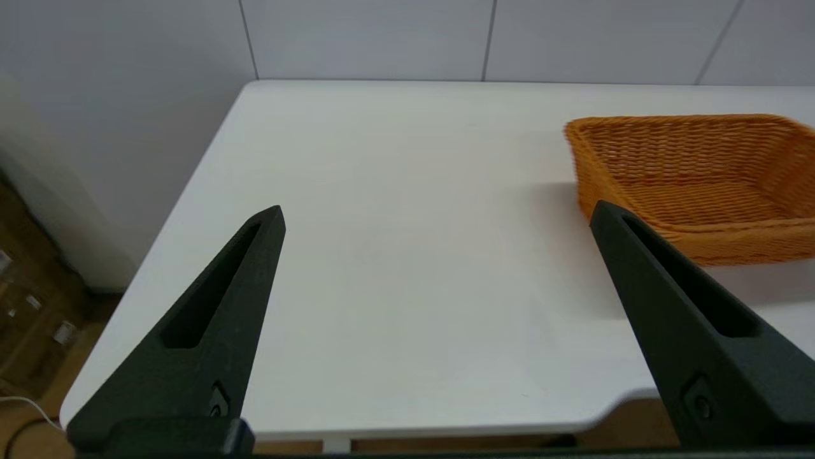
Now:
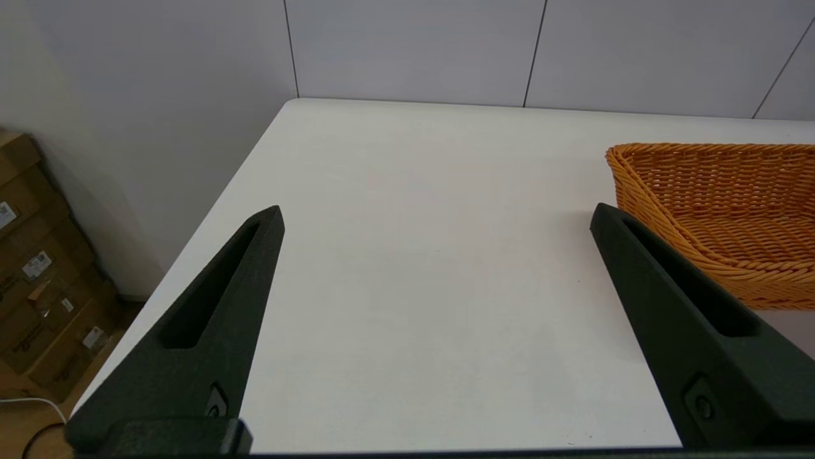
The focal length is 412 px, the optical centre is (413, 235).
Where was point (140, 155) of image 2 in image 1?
[96, 144]
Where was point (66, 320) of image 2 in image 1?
[34, 317]
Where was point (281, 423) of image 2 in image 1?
[267, 404]
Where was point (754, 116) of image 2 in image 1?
[697, 82]
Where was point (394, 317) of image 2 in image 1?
[368, 297]
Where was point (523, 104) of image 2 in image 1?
[482, 78]
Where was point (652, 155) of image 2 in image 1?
[607, 128]
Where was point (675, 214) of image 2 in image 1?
[629, 183]
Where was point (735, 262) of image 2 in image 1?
[680, 228]
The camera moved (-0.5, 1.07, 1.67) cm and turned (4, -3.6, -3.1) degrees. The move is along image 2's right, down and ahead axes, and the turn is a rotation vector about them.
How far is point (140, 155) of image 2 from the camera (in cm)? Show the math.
Match in image 1: (96, 144)
Lens distortion: small
Corrected for the turn = (96, 144) rotated by (-4, 3.6, 3.1) degrees = (144, 162)
Disparity in y = 162 - 155 = 7 px, too small to triangulate
Estimated depth ≈ 80.1 cm
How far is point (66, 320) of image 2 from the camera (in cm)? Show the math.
Match in image 1: (34, 317)
Lens distortion: small
Corrected for the turn = (34, 317) rotated by (-4, 3.6, 3.1) degrees = (70, 323)
Disparity in x = 70 - 66 = 4 px, too small to triangulate
Estimated depth ≈ 96.1 cm
